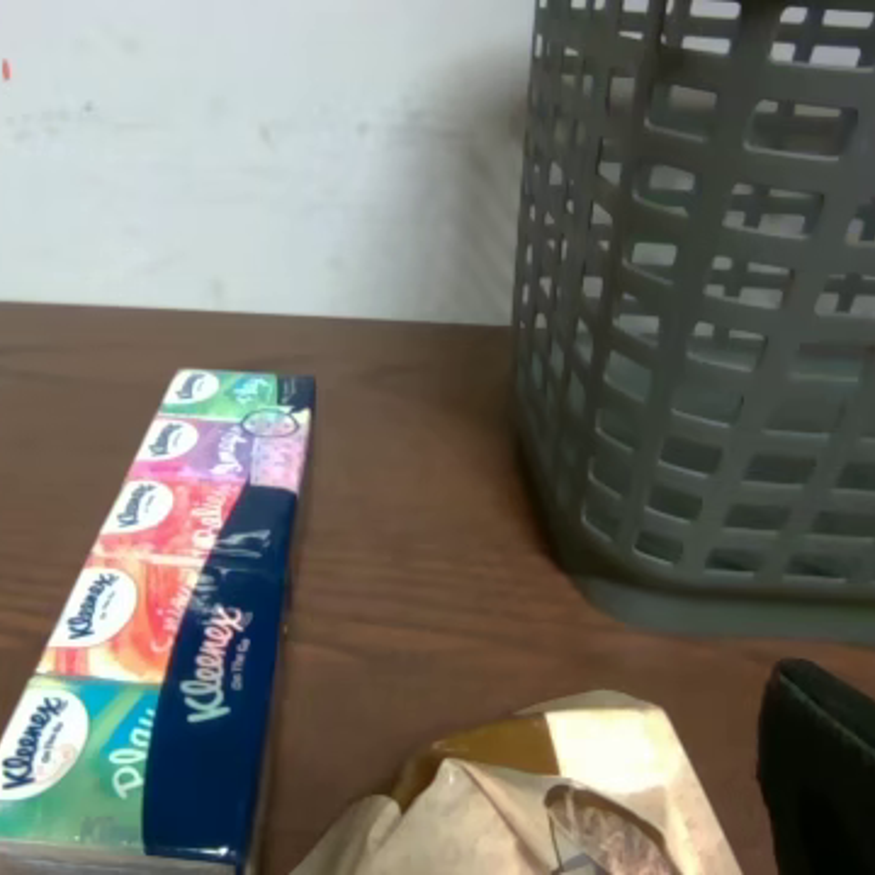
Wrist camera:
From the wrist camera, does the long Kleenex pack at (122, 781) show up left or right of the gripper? left
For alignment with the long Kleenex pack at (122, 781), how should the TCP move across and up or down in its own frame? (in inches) left: 2.1 and down: 4.1
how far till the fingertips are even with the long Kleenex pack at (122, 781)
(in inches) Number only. 3.1
